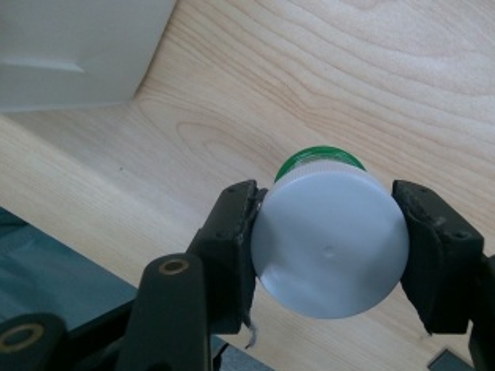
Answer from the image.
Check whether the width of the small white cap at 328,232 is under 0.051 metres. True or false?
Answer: true
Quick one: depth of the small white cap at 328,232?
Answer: 0.084 metres
